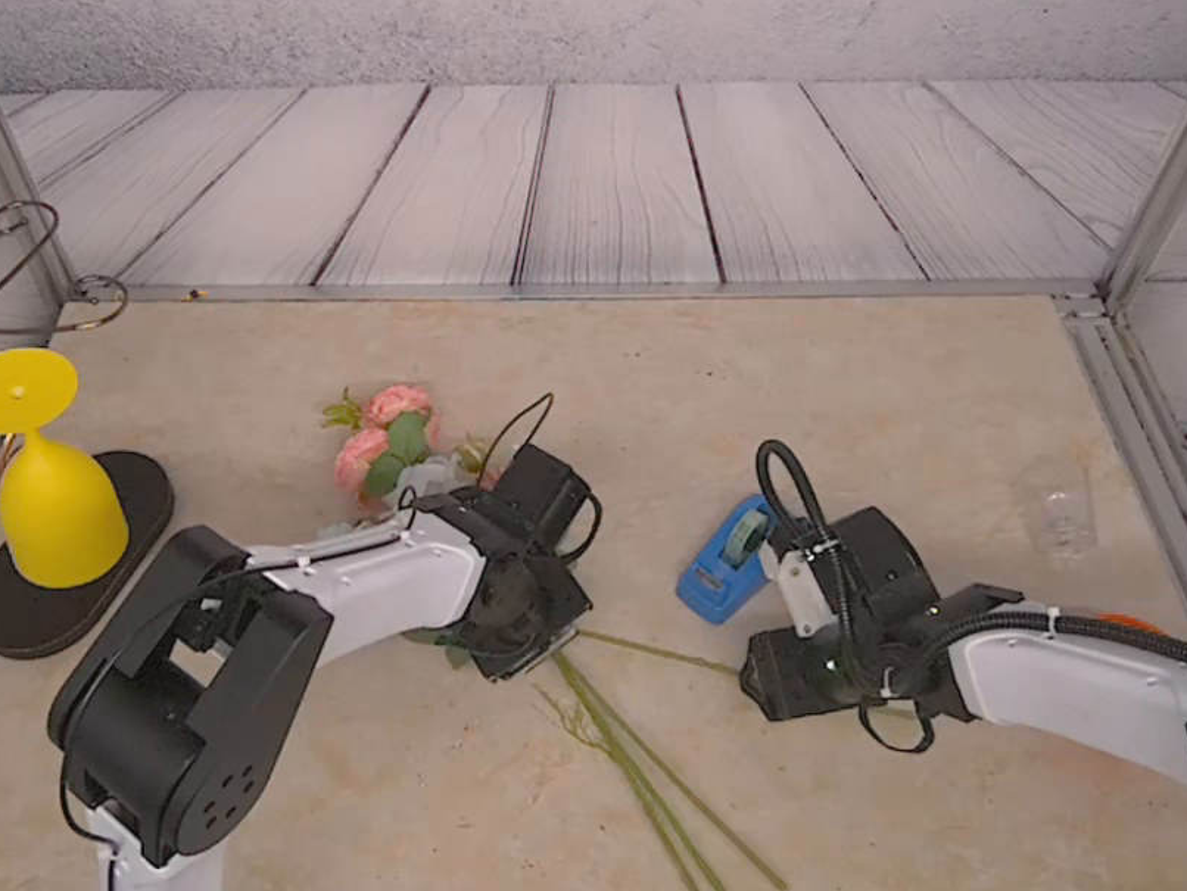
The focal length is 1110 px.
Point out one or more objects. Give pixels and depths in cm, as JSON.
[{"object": "yellow plastic goblet", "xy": [58, 514], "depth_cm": 77.0}]
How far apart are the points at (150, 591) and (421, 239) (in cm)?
74.1
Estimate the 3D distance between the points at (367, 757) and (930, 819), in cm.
44.5
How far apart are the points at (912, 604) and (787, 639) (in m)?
0.12
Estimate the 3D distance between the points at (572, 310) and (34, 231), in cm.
58.0
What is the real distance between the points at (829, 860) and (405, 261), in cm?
73.6
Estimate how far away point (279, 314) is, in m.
1.24
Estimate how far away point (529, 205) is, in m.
1.20
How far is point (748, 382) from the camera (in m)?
1.16
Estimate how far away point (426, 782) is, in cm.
88.5
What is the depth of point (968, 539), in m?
1.03
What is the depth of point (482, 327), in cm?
121.2
